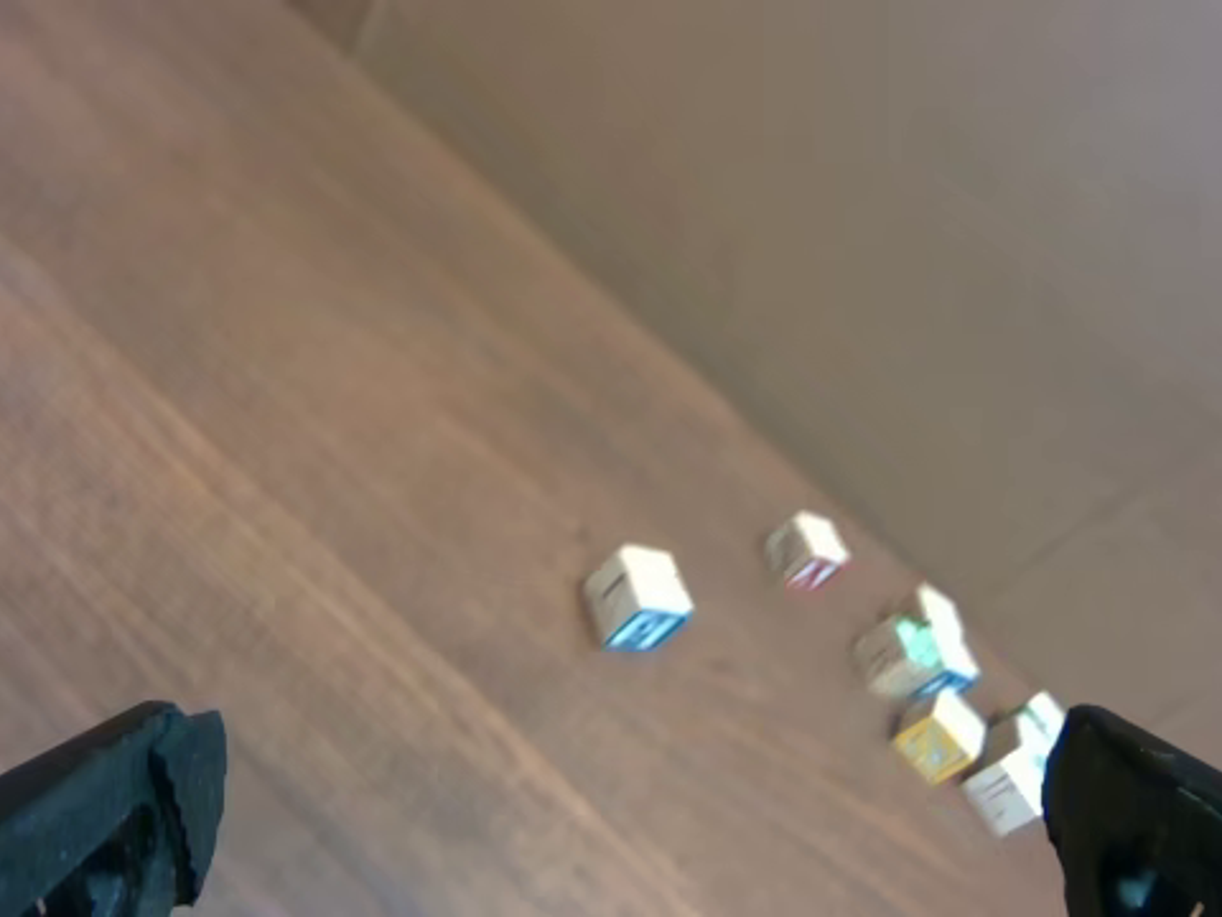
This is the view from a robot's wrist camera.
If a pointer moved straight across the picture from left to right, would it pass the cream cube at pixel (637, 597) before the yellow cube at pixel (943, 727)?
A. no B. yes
B

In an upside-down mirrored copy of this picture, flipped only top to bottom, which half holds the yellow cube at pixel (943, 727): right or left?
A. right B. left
A

